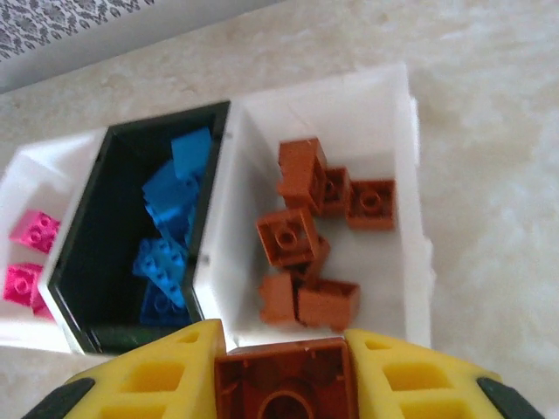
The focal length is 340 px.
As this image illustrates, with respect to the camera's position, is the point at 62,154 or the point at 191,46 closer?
the point at 62,154

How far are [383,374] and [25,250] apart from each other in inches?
14.69

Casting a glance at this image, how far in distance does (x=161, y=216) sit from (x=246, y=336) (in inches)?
4.73

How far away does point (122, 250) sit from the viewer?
0.936 feet

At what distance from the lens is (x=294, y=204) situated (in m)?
0.23

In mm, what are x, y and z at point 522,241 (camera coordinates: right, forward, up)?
(153, 213, -18)

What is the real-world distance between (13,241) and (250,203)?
0.800 ft

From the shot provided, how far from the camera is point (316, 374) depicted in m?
0.09

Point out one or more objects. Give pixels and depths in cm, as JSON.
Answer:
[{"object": "orange-brown lego", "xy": [285, 384], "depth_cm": 8.5}]

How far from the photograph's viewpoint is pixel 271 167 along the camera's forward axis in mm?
281

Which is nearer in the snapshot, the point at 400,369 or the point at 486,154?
the point at 400,369

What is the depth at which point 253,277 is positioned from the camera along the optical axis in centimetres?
23.7

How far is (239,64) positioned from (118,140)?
0.18m

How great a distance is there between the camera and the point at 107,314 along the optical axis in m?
0.27

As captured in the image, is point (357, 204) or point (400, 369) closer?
point (400, 369)

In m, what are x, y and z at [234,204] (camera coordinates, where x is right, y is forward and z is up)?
(-0.029, 0.221, 0.005)

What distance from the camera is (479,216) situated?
9.03 inches

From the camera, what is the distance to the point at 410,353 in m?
0.07
